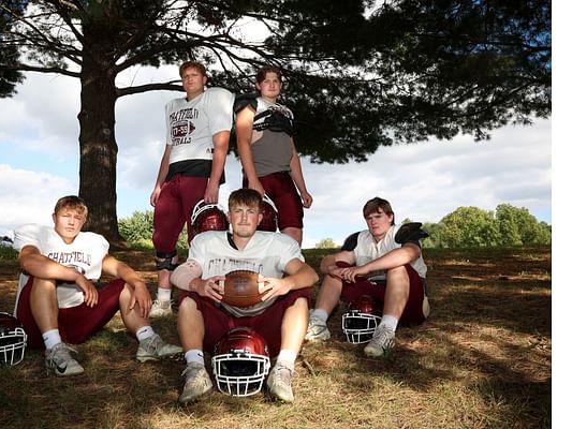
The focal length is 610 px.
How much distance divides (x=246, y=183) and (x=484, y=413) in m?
2.76

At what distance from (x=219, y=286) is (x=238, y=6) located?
7.60 metres

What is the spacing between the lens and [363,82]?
43.9ft

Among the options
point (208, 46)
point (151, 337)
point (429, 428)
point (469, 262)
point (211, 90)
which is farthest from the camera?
point (208, 46)

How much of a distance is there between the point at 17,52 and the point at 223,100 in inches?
409

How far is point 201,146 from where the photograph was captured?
18.3ft

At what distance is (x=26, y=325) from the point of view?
15.1 feet

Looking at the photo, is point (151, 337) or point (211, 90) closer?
point (151, 337)

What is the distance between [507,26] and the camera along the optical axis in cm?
1036

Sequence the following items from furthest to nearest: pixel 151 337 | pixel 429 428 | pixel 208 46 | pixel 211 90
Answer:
pixel 208 46, pixel 211 90, pixel 151 337, pixel 429 428

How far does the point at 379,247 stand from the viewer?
521cm

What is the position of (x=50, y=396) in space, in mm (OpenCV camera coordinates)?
(-1587, 1233, 3971)

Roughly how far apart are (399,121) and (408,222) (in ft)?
29.6

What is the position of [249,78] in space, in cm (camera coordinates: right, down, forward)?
(-82, -303, 1351)

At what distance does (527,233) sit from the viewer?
58320 mm

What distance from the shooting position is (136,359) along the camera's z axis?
15.3 feet

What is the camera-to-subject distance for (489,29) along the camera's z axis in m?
10.5

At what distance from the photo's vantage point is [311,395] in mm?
4033

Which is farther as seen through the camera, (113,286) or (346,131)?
(346,131)

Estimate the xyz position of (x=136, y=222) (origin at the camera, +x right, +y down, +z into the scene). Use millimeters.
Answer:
(-11488, 621, 45880)

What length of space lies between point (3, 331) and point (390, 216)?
325 cm

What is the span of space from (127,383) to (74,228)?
4.24 ft
